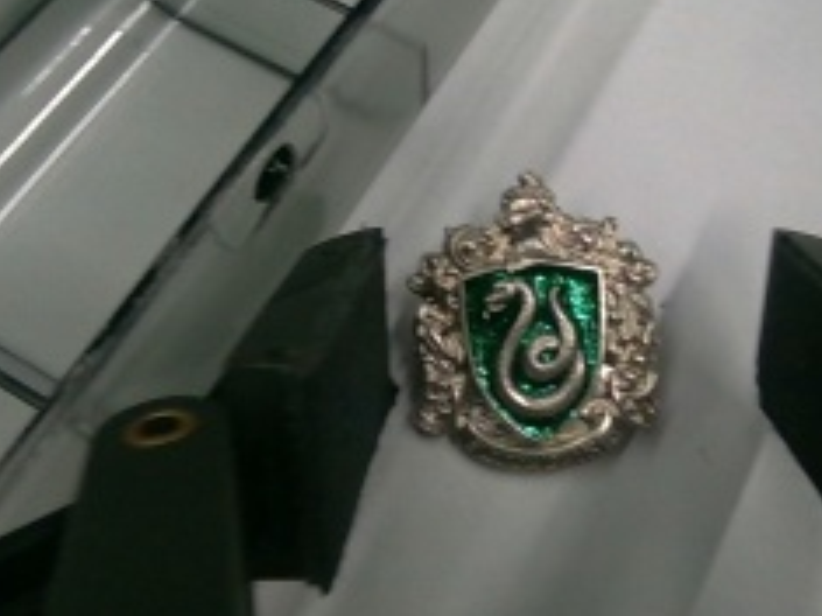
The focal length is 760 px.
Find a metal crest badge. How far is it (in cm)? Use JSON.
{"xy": [533, 285], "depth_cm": 10.3}
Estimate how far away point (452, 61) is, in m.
0.127
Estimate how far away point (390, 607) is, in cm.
9.9
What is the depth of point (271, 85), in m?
0.125
